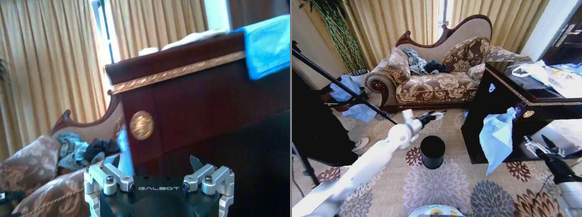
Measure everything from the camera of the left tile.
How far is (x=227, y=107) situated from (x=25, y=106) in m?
2.917

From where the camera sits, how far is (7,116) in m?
2.286

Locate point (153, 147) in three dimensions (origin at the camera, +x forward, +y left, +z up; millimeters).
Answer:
(308, -16, -56)

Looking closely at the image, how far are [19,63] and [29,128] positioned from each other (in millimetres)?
799

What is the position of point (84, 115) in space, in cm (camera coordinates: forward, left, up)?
(250.8, 105.4, -6.0)

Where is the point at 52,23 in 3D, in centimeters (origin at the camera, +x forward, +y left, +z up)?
(236.7, 151.4, 106.4)

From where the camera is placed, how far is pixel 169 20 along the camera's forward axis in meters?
2.761

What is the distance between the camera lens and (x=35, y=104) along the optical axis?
237.1 cm

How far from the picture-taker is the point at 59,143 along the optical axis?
1.619 m

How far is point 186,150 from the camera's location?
12.89 inches

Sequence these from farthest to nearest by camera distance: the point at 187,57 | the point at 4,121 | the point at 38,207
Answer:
the point at 4,121 → the point at 38,207 → the point at 187,57

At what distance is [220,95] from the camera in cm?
33.2

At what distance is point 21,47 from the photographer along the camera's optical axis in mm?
2313

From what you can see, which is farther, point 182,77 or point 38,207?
point 38,207

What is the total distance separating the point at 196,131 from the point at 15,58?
9.873ft

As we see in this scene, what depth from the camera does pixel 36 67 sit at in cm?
235.8

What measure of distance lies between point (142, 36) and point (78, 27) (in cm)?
107.8

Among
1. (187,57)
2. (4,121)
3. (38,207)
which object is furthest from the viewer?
(4,121)

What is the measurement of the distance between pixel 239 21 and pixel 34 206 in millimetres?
2744

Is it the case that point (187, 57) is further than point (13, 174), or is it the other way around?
point (13, 174)

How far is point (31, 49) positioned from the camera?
7.653 feet

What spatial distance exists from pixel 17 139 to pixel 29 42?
116.9 cm
